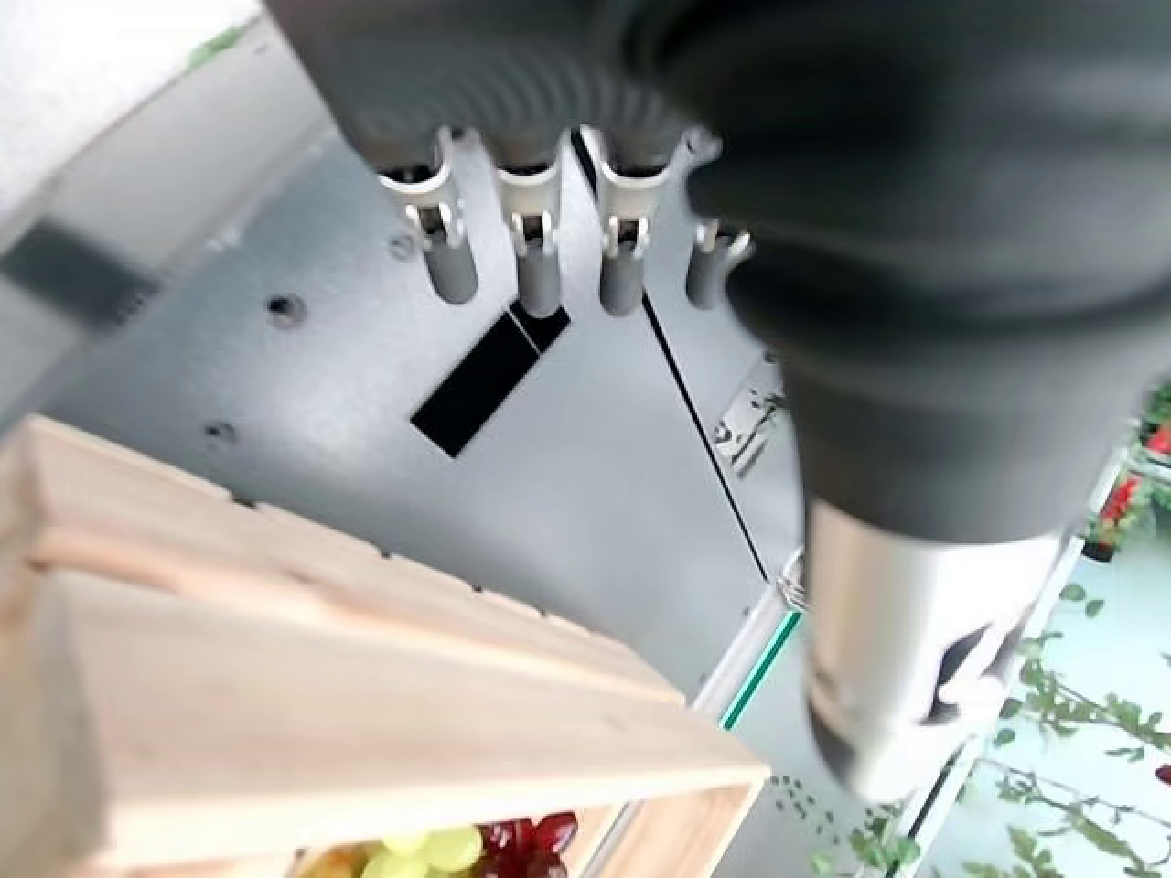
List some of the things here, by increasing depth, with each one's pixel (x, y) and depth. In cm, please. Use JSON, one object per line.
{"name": "wooden crate", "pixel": [194, 681], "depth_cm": 9.5}
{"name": "green grape", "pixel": [401, 844], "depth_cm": 24.8}
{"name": "red grape", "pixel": [515, 836], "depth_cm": 26.7}
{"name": "red grape", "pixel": [553, 833], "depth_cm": 26.8}

